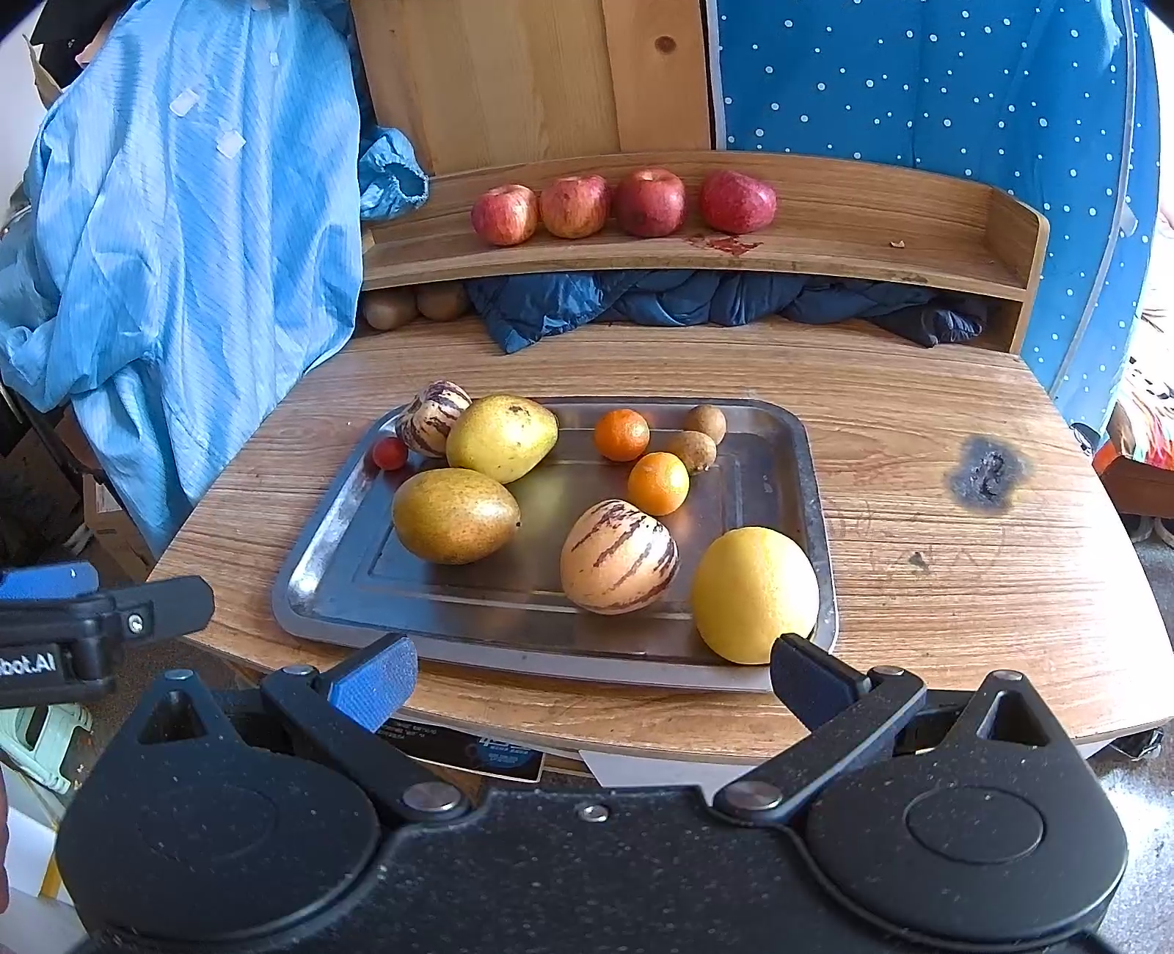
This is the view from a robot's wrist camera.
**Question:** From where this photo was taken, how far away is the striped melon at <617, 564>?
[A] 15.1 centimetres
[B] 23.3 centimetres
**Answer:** B

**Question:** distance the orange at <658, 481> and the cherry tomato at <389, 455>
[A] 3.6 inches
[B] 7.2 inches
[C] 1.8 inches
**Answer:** B

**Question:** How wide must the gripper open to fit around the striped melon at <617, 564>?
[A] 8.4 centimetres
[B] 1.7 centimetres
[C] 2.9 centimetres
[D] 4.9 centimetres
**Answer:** D

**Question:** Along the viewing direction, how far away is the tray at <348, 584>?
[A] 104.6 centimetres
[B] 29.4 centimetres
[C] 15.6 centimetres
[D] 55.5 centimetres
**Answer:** B

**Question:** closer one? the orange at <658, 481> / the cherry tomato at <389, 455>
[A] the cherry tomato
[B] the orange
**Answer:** B

